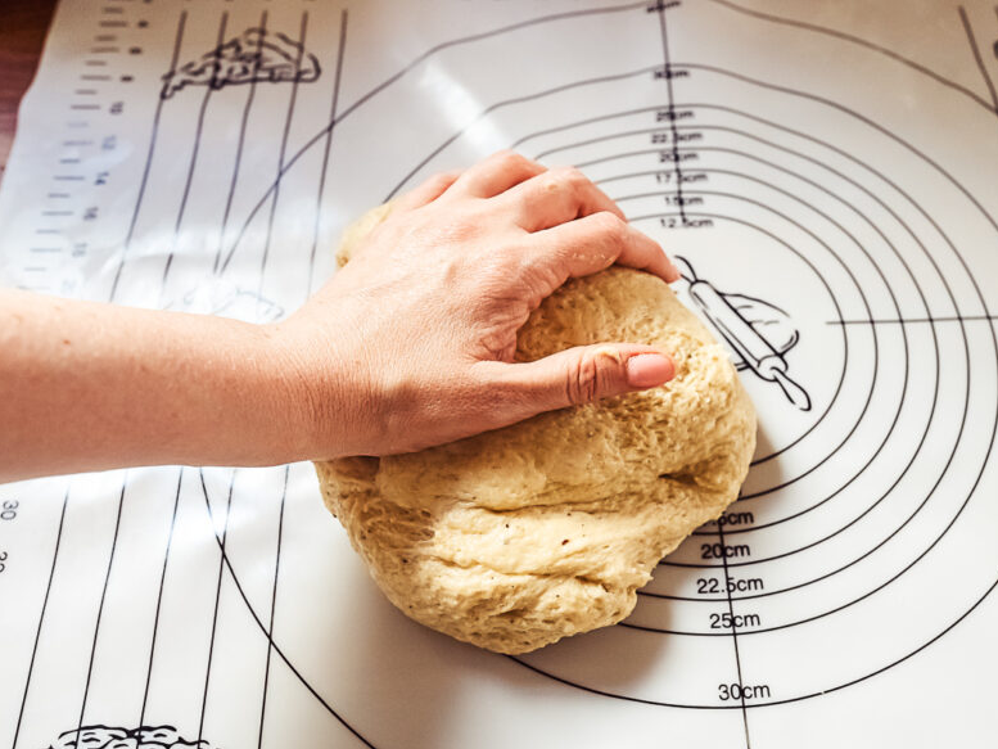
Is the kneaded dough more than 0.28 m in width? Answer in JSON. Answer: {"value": false}
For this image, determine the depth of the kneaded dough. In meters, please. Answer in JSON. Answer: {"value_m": 0.452}
